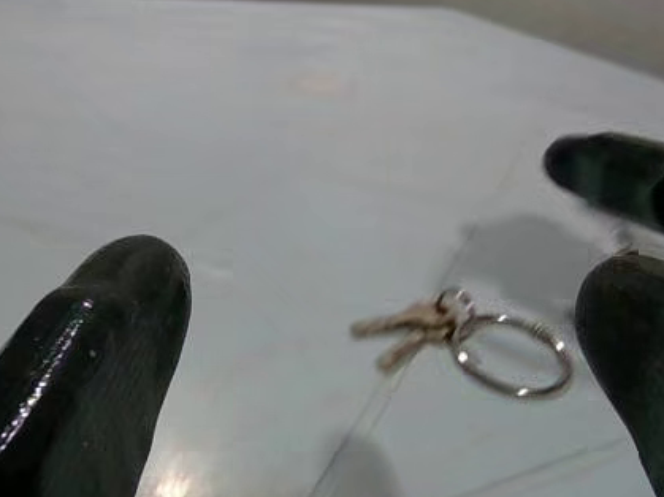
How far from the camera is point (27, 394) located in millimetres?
63

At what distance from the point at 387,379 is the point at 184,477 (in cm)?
7.4

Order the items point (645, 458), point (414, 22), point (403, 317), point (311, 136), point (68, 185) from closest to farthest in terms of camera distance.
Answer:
1. point (645, 458)
2. point (403, 317)
3. point (68, 185)
4. point (311, 136)
5. point (414, 22)

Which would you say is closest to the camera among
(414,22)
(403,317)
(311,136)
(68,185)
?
(403,317)

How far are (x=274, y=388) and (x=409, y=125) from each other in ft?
0.935

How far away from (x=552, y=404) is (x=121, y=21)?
2.030 ft

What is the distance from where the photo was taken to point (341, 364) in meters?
0.222

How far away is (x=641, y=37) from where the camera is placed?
849 millimetres

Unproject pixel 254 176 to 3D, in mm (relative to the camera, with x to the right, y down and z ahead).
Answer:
(-42, -40, 349)

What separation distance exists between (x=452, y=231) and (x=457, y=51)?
499 mm

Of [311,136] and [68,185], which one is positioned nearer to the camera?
[68,185]

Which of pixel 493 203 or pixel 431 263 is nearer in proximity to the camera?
pixel 431 263

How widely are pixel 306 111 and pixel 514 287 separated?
0.768 ft

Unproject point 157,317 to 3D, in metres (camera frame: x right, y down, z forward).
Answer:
(-0.023, 0.009, 0.086)

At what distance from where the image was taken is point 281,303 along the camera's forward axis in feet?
0.815

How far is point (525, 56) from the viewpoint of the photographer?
0.776 m

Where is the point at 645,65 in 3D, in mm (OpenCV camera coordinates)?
(426, -249, 851)

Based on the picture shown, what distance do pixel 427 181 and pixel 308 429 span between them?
8.05 inches

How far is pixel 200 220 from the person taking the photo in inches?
11.75

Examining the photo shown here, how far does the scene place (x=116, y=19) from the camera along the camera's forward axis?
676 millimetres

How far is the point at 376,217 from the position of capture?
1.049 feet

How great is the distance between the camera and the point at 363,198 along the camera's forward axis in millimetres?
337

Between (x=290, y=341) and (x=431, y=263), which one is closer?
(x=290, y=341)
